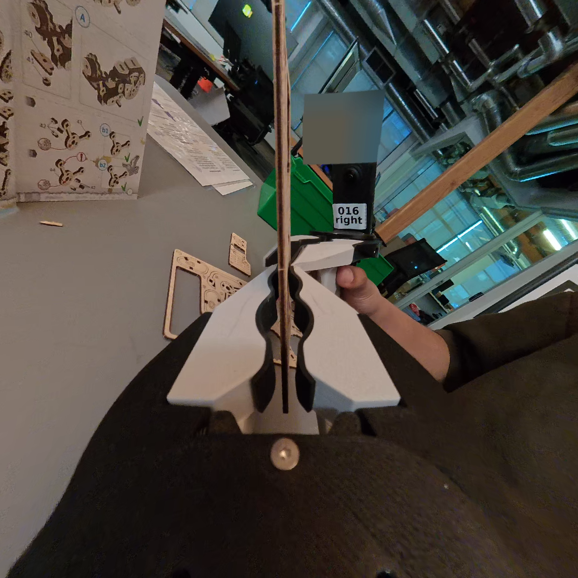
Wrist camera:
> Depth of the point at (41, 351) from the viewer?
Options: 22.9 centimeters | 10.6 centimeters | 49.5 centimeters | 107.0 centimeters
10.6 centimeters
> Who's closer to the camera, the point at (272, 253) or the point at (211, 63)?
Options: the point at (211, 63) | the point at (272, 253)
the point at (272, 253)
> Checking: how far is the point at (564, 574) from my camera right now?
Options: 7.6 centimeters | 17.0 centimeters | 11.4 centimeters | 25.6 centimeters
17.0 centimeters
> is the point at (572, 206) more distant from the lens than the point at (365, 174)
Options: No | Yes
Yes
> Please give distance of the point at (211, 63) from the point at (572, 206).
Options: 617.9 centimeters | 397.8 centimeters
397.8 centimeters
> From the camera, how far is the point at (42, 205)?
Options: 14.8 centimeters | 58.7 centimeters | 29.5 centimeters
14.8 centimeters
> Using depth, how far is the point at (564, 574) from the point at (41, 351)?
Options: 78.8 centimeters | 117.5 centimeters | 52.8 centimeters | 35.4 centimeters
35.4 centimeters
